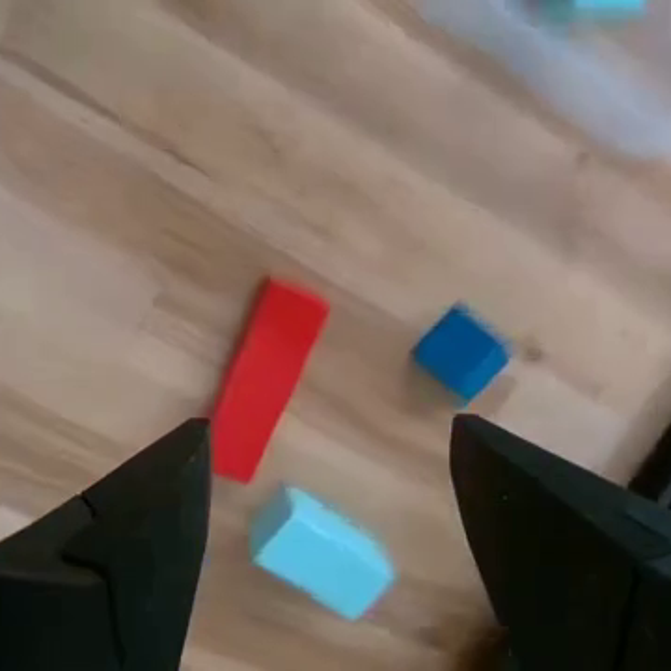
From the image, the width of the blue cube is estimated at 3.8 cm.
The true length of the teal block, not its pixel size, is 6.8 cm.
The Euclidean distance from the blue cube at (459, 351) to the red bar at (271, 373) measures 8.6 cm.
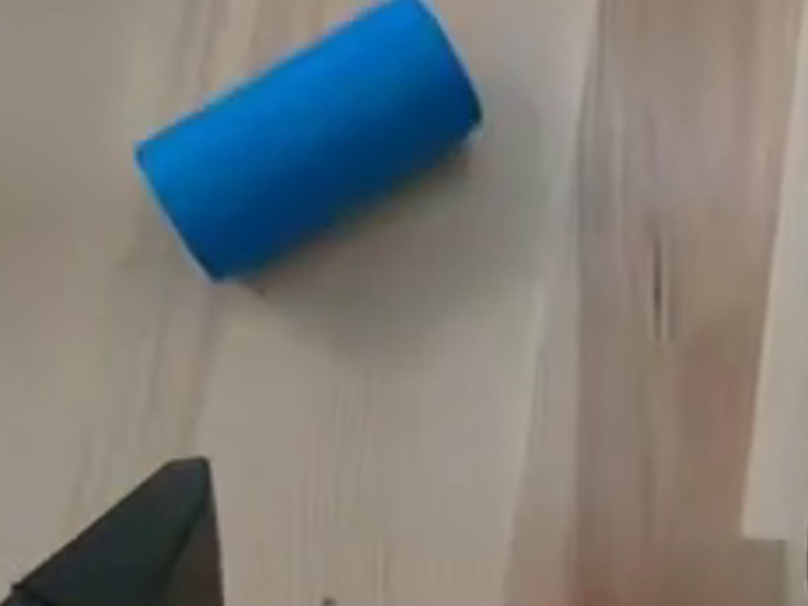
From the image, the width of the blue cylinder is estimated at 3.2 cm.
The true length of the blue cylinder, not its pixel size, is 6.0 cm.
